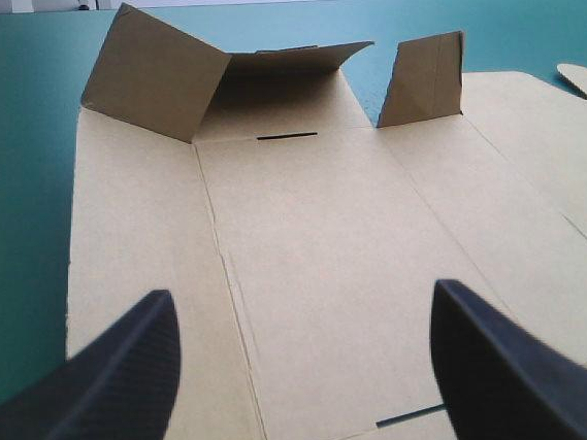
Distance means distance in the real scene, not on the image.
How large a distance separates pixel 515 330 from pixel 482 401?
14 millimetres

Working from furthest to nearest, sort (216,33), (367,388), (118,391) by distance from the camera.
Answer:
(216,33), (367,388), (118,391)

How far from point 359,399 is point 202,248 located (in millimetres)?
150

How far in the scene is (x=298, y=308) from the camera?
1.102 ft

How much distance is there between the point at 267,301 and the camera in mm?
339

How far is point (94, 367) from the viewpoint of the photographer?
0.279ft

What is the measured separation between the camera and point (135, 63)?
1.352 ft

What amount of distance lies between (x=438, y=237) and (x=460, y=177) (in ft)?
0.290

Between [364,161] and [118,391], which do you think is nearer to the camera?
[118,391]

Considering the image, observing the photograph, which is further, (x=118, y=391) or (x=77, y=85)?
(x=77, y=85)

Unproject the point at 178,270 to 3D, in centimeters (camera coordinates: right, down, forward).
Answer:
(-7.8, 3.4, 35.1)

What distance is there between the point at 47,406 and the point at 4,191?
0.382 m

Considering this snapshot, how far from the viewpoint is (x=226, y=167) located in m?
0.444

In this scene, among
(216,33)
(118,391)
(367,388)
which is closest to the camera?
(118,391)

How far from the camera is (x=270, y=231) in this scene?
1.271 feet

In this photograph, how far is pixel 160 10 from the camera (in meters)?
0.703

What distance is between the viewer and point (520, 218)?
418 mm

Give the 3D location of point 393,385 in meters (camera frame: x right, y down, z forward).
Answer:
(0.057, 0.095, 0.299)

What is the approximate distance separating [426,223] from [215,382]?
0.208m

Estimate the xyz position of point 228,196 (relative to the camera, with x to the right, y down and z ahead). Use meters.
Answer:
(-0.053, -0.019, 0.415)

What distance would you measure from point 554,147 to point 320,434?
381mm

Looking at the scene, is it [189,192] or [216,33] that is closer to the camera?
[189,192]

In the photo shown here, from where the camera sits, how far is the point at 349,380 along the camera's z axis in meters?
0.300
